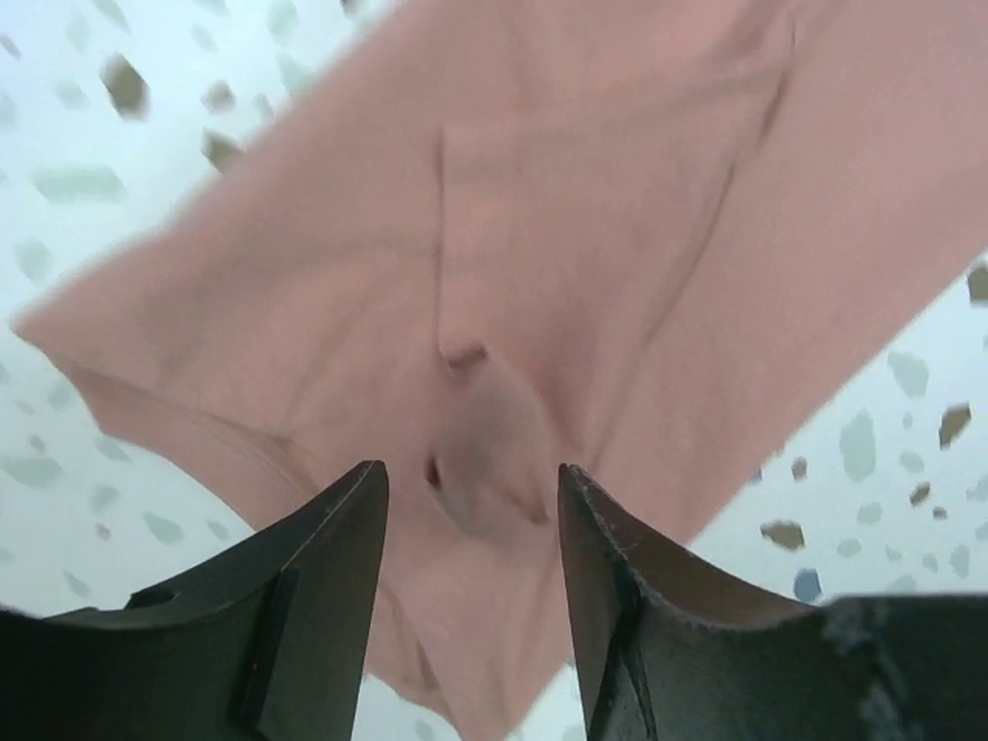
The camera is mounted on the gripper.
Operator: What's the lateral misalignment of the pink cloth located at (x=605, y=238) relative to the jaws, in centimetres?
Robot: 4.7 centimetres right
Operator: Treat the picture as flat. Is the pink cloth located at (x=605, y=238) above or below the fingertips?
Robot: above
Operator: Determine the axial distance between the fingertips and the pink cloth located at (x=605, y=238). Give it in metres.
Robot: around 0.109 metres
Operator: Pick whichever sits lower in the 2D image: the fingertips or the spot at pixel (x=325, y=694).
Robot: the spot at pixel (x=325, y=694)
